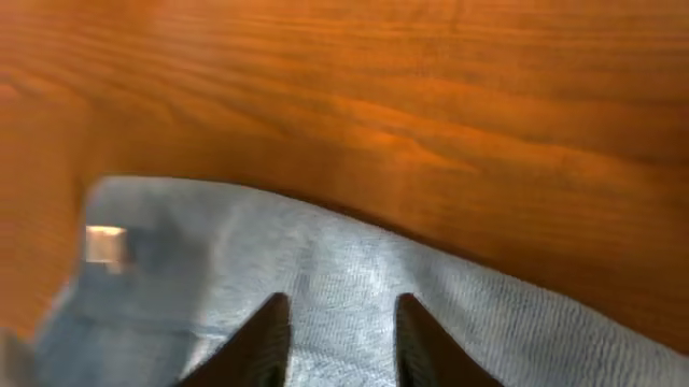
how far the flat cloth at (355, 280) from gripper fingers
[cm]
7.4 cm

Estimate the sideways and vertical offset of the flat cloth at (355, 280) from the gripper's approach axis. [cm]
right: 0.7 cm and down: 3.7 cm

